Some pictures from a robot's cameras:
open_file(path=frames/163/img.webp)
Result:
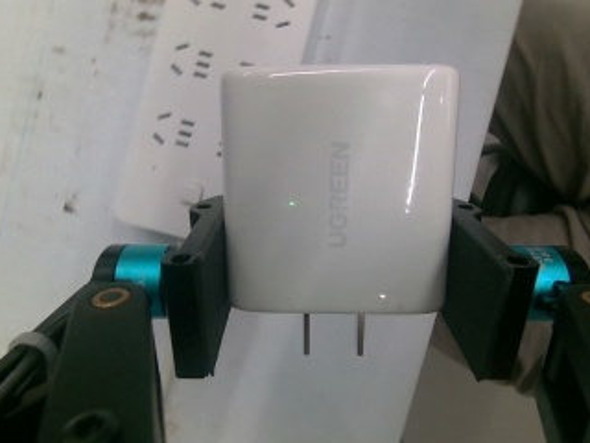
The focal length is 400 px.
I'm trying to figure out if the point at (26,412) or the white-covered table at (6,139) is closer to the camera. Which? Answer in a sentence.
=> Of the point at (26,412) and the white-covered table at (6,139), the camera is closer to the point at (26,412).
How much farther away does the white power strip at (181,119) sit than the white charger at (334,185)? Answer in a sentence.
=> Seen from the camera, the white power strip at (181,119) lies further off than the white charger at (334,185) by about 14.9 cm.
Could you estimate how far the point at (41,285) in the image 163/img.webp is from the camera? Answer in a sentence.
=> The depth of the point at (41,285) in the image 163/img.webp is 26.5 cm.
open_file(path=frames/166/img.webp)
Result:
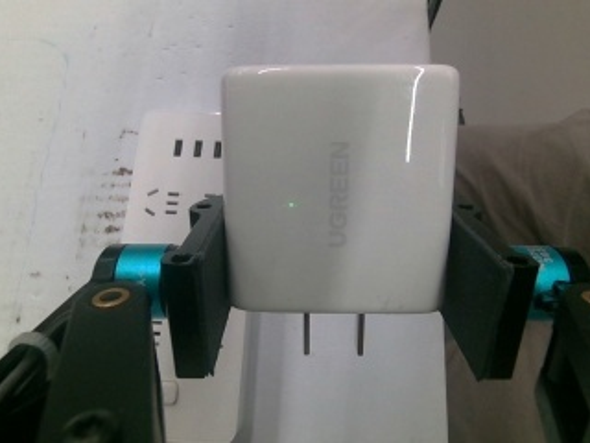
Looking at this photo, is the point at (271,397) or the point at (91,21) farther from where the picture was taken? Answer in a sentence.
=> Of the point at (271,397) and the point at (91,21), the one with the larger depth is the point at (91,21).
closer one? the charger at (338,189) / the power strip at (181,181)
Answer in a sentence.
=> Measured from the camera, the closer of the charger at (338,189) and the power strip at (181,181) is the charger.
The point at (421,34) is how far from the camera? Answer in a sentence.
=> In this image, the depth of the point at (421,34) is roughly 33.7 cm.
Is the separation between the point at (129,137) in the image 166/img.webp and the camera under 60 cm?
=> Yes
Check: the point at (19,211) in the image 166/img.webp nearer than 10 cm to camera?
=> No
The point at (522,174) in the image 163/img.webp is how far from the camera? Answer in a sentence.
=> Relative to the camera, the point at (522,174) in the image 163/img.webp sits at a depth of 50.7 cm.
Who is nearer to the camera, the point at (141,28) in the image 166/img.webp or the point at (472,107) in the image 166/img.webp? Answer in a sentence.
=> Of the two, the point at (141,28) in the image 166/img.webp and the point at (472,107) in the image 166/img.webp, the one nearest the camera is the point at (141,28) in the image 166/img.webp.
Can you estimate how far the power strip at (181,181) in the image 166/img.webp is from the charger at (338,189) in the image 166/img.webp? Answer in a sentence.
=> The segment joining the charger at (338,189) in the image 166/img.webp and the power strip at (181,181) in the image 166/img.webp has a length of 20.4 cm.
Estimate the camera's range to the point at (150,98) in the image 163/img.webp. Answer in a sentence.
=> The distance from the camera to the point at (150,98) in the image 163/img.webp is 23.4 cm.
